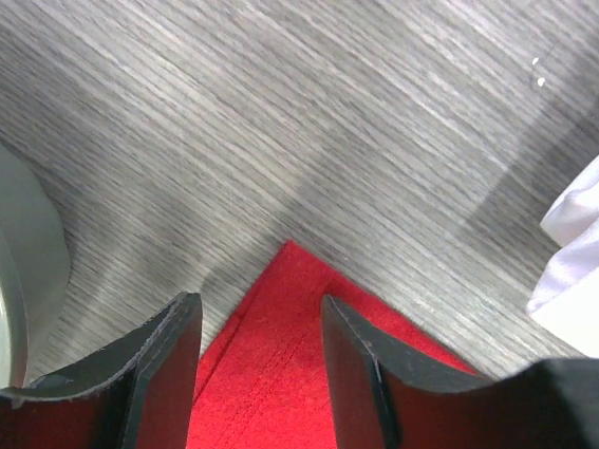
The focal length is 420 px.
From the fingertips, the distance to the red fabric at (x=262, y=444) comes to 66 mm.
